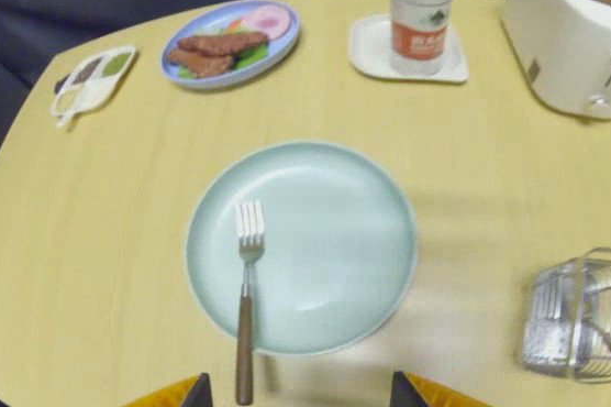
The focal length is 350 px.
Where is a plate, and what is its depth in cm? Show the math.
Position in the image: (337, 254)
Opposite edges: (185, 248), (415, 248)
Size in pixels = 415 - 185 = 230 px
Physical size ≈ 20.5 cm
Depth = focal length * physical size / size in pixels = 350 * 20.5 / 230 = 31.2 cm
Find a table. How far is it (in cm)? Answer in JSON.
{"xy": [86, 267], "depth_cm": 35.8}
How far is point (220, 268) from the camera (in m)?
0.317
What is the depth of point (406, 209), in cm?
29.0
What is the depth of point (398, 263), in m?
0.285
